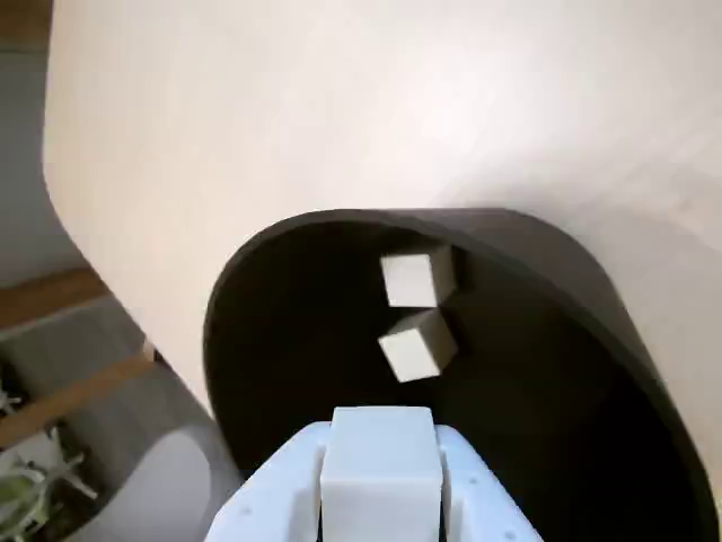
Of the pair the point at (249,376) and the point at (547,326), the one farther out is the point at (547,326).
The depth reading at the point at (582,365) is 20.2 cm.
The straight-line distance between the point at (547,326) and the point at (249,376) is 9.9 cm.
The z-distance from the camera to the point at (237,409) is 17.2 cm.
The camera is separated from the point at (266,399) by 18.6 cm.
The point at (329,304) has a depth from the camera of 20.9 cm.
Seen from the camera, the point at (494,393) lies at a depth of 22.7 cm.
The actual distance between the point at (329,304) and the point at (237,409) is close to 5.2 cm.
